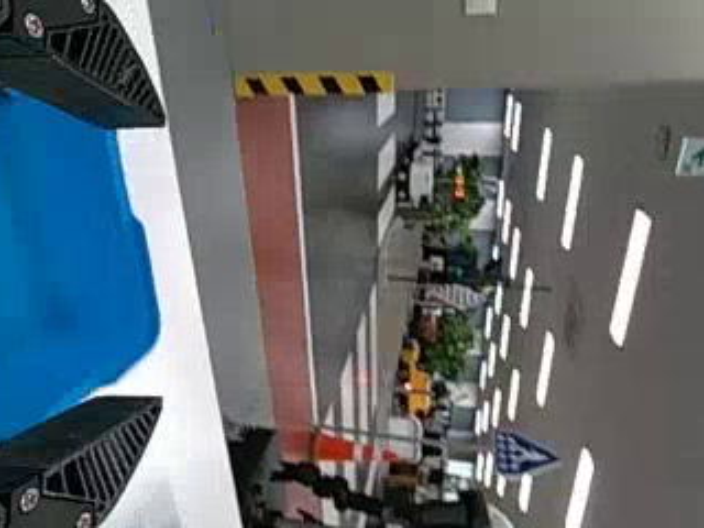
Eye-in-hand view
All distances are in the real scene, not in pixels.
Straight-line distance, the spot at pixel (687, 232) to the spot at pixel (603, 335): 191 centimeters.
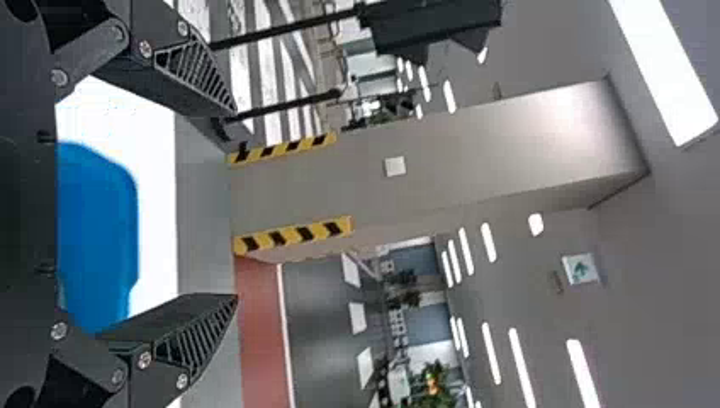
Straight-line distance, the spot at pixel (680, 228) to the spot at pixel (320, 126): 549 centimeters.
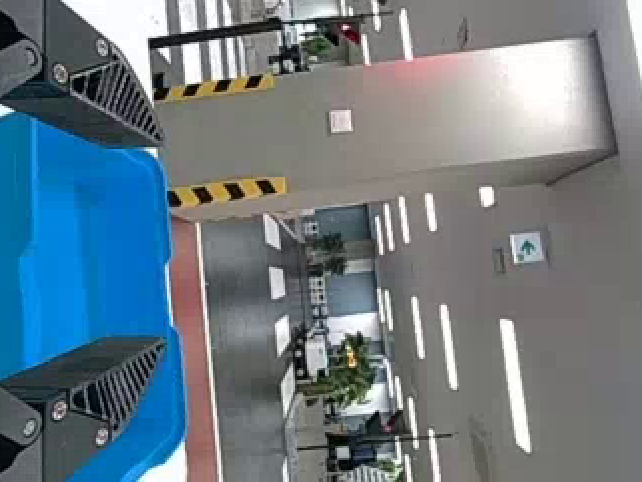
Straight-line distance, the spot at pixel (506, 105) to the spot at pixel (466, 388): 434 centimeters.
